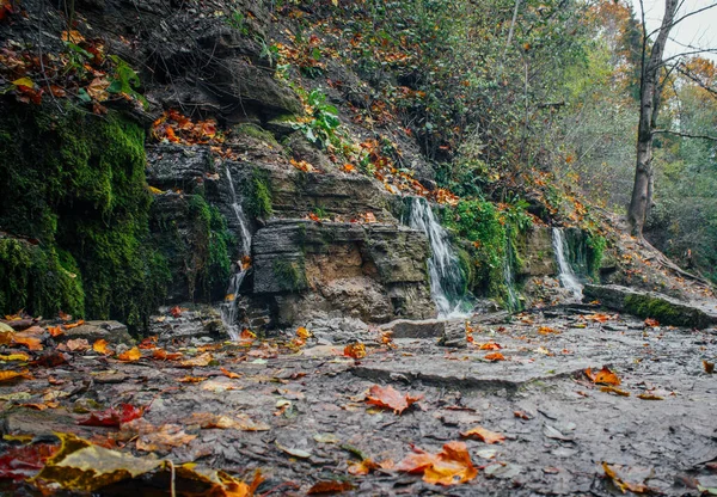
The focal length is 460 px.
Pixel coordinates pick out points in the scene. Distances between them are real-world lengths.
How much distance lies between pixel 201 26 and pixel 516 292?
26.6 feet

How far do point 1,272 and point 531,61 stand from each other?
46.5 feet

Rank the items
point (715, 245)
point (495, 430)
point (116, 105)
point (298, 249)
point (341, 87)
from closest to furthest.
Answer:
1. point (495, 430)
2. point (116, 105)
3. point (298, 249)
4. point (341, 87)
5. point (715, 245)

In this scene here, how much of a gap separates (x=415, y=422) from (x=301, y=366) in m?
1.31

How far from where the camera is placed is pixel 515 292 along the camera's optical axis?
408 inches

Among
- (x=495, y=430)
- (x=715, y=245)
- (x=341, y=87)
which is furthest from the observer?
(x=715, y=245)

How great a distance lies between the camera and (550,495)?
5.08 feet

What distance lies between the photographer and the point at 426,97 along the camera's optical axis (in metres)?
12.1

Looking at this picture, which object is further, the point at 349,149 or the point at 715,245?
the point at 715,245

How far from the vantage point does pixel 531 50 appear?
1379 cm

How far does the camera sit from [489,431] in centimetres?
205

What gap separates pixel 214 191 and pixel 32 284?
7.90 ft

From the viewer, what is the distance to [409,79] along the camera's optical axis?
13156mm

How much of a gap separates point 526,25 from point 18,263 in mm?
14506

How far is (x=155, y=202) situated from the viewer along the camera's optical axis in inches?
205

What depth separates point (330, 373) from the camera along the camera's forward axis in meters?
3.06

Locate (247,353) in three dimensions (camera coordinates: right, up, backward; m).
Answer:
(-0.96, -0.91, -4.04)

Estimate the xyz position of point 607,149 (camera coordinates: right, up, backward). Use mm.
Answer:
(12310, 4871, -22953)

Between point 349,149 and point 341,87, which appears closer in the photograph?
point 349,149

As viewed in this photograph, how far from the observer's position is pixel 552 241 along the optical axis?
38.9ft

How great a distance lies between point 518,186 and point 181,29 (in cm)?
895

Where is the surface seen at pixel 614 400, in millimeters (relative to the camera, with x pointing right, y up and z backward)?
(1442, -857, -2613)

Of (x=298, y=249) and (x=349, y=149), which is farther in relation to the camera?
(x=349, y=149)
